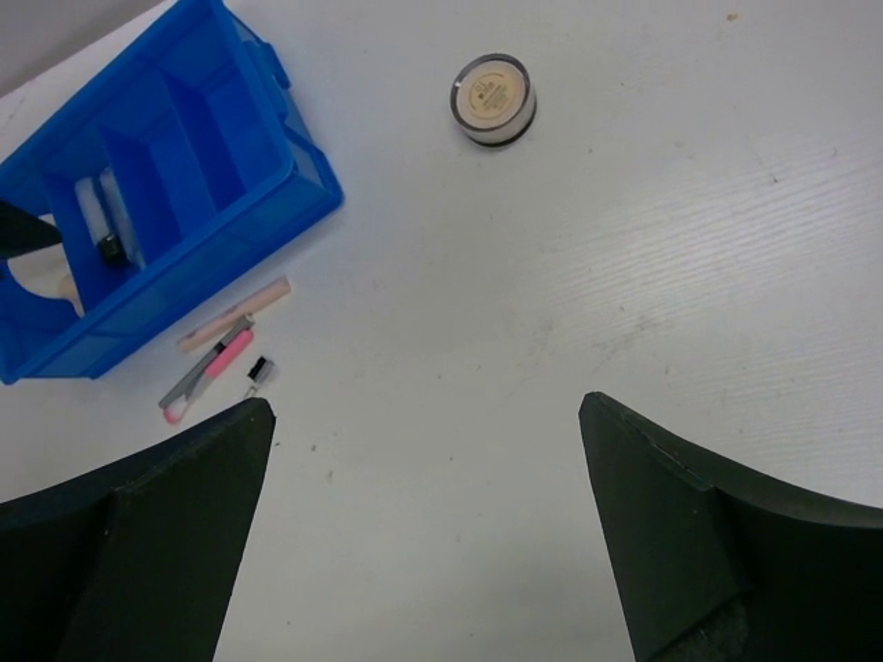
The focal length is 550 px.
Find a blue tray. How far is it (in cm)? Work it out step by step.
Position in the image: (191, 123)
Edges: (62, 108), (199, 302)
Apparent span = sqrt((199 - 62)^2 + (302 - 108)^2) = 237 px
Actual span: about 20.7 cm
Depth = focal length * actual span / apparent span = 550 * 20.7 / 237 = 48.0 cm
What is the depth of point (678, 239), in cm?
37.5
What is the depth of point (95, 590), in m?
0.075
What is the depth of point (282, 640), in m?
0.456
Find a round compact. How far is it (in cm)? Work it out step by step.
Position in the image: (491, 93)
Edges: (473, 60), (514, 140)
Apparent span = sqrt((514 - 473)^2 + (140 - 60)^2) = 90 px
Actual span: about 6.7 cm
Depth = focal length * actual span / apparent span = 550 * 6.7 / 90 = 40.9 cm
